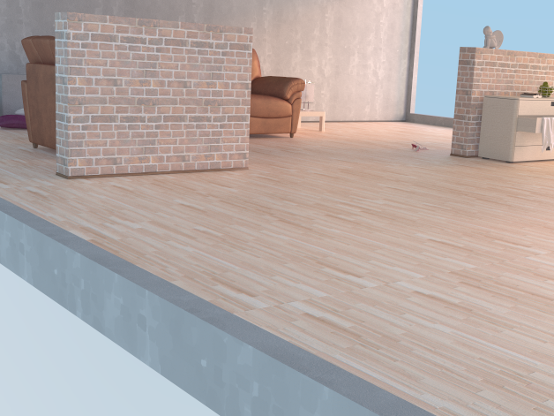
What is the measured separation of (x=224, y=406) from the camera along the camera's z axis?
2.07m

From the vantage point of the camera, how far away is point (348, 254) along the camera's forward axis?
349 centimetres

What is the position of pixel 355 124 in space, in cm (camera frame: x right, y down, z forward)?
(110, -116, 1093)

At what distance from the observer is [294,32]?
34.6ft

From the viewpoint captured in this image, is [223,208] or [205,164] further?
[205,164]

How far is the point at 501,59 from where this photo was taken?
7.59 m

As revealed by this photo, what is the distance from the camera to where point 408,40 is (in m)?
11.8

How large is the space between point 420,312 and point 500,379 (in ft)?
1.94

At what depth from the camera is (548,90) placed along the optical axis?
7.67 metres

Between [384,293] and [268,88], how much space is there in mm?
6039

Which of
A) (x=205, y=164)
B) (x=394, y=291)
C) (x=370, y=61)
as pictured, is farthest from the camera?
(x=370, y=61)

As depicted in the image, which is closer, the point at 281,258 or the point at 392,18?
the point at 281,258

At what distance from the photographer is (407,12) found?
11.7 meters

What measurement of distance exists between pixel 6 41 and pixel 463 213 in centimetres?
573

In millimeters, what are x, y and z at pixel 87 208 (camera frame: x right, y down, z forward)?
(-1009, 5, 4257)

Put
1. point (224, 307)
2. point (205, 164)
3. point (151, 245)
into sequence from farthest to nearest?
point (205, 164)
point (151, 245)
point (224, 307)

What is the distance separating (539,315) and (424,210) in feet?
6.43

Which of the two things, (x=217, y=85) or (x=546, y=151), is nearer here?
(x=217, y=85)

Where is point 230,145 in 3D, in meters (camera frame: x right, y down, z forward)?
(-0.34, -0.47, 5.89)

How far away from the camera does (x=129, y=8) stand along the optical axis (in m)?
9.12

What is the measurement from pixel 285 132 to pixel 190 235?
495 centimetres

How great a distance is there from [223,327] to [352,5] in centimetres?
962

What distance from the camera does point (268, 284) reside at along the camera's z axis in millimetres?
2972
